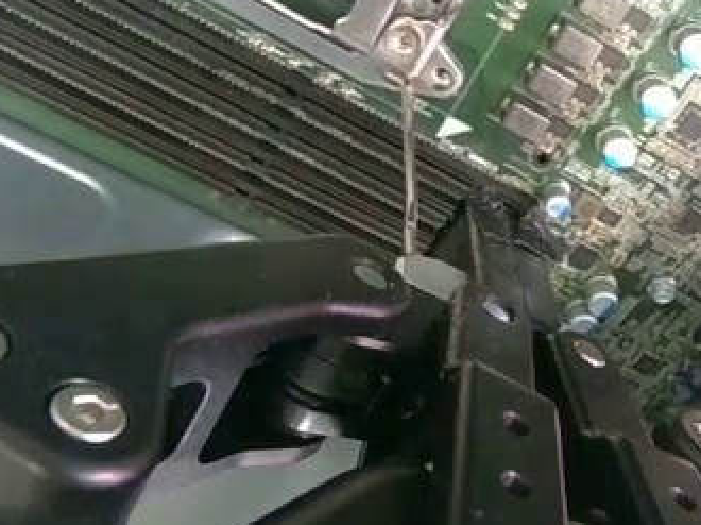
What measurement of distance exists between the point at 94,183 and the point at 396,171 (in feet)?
0.25

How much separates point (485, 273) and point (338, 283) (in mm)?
34

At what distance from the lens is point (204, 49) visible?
20.2 centimetres

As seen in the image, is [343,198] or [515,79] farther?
[343,198]

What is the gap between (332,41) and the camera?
0.20 m

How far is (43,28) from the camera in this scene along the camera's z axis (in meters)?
0.20

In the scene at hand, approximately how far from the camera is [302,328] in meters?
0.10

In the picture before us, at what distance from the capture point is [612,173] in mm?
207

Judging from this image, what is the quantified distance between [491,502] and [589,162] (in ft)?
0.48

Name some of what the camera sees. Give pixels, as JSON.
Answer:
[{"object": "thin wire locking lever", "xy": [411, 154]}]

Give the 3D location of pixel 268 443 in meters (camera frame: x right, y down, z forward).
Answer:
(-0.010, 0.023, 0.106)

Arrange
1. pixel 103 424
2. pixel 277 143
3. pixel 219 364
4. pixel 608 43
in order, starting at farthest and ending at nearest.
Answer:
pixel 277 143 > pixel 608 43 > pixel 219 364 > pixel 103 424

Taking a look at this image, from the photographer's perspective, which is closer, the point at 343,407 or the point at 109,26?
the point at 343,407

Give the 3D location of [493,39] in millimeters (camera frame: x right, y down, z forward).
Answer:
(33, -51, 193)

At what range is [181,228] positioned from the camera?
0.726 ft

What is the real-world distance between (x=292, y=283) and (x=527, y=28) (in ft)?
0.38

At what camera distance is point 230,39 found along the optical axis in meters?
0.20

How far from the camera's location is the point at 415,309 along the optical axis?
11.8 centimetres
